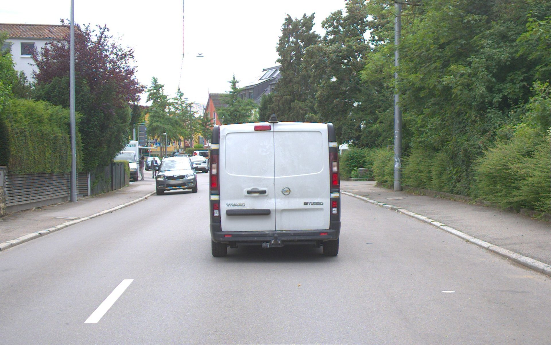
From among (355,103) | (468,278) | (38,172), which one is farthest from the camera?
(355,103)

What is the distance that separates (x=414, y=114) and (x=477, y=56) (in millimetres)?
11361

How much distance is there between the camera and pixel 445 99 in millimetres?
29302

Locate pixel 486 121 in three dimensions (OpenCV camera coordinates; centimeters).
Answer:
(570, -127, 2633)

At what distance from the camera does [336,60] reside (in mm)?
56390

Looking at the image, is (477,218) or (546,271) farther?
(477,218)

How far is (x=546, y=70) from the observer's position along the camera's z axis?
25.3 meters

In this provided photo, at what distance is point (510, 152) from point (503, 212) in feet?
4.70

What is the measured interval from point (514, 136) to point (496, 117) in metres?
2.03

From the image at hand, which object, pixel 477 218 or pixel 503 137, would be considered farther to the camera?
pixel 503 137

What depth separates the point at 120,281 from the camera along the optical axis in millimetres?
12282

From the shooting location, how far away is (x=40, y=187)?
27.9 metres

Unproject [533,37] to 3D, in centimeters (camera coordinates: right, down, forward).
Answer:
(655, -328, 2475)

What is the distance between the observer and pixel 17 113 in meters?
25.6

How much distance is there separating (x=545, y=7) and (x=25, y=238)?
47.5 ft

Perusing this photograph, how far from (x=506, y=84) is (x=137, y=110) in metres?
20.4

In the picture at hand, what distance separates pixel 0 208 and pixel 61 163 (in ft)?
19.8

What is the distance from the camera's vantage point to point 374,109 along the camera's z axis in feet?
182

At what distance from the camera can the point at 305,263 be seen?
13.8 m

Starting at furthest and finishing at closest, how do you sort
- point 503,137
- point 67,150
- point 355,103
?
point 355,103, point 67,150, point 503,137

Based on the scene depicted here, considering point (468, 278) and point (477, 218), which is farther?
point (477, 218)

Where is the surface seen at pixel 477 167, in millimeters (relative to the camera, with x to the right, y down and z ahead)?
(5632, -51, 27112)

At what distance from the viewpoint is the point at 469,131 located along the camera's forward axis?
90.0ft
